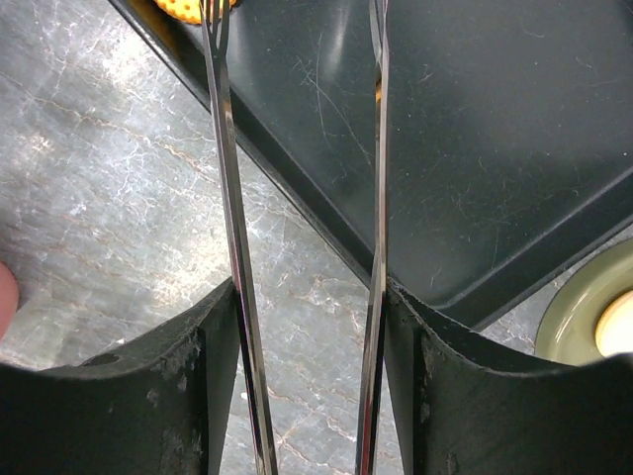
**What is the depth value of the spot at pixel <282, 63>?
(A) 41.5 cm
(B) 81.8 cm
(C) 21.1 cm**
(C) 21.1 cm

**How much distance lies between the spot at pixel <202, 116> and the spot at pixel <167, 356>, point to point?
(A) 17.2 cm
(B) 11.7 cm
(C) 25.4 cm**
(A) 17.2 cm

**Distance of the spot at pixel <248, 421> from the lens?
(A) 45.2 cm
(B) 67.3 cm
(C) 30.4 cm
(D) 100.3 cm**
(C) 30.4 cm

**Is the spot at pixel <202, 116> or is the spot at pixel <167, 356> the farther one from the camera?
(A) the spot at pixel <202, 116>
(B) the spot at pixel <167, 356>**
(A) the spot at pixel <202, 116>

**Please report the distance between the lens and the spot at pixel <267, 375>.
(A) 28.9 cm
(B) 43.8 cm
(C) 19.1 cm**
(A) 28.9 cm

